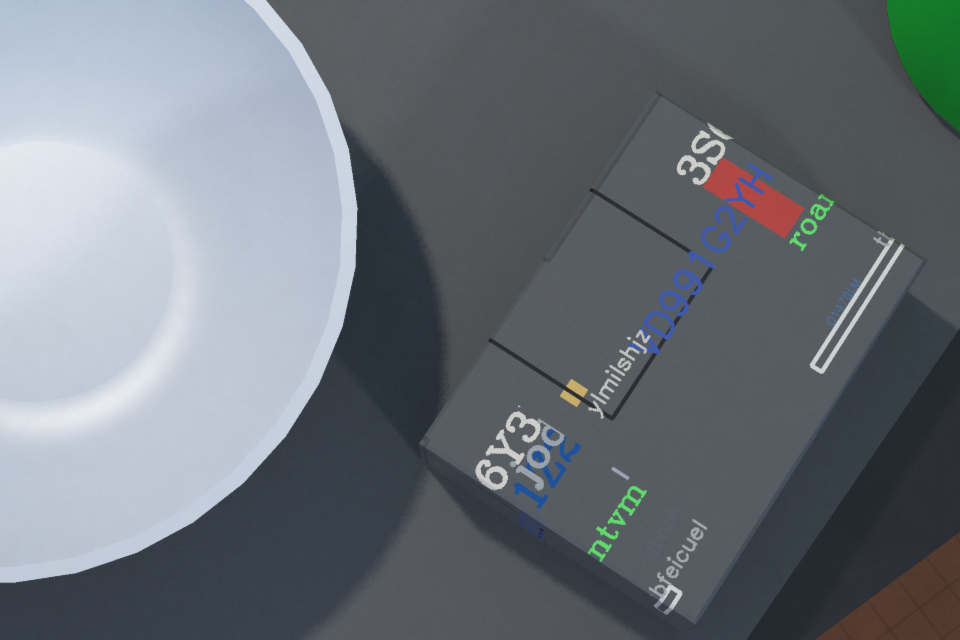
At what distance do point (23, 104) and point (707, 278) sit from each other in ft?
0.50

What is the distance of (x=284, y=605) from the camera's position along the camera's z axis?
18.04 inches

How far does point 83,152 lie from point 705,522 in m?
0.15

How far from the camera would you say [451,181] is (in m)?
0.48

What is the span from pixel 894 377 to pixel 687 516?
0.207 ft

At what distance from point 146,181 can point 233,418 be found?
0.198 ft

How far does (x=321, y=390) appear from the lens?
18.41 inches

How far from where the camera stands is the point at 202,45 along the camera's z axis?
461mm

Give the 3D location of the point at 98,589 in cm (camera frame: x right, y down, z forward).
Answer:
(-7.9, 5.6, 45.9)

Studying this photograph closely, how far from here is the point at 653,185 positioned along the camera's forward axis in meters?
0.45

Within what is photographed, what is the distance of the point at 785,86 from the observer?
482 millimetres

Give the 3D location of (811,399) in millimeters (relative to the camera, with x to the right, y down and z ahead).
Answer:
(66, 16, 441)

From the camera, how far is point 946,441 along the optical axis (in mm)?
466

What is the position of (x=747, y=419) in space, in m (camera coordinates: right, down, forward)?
(0.053, 0.020, 0.440)

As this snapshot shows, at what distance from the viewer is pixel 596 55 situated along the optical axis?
0.48 meters

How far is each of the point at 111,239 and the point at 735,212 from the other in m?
0.13

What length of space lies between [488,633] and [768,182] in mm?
109

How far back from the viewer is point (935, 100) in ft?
1.55
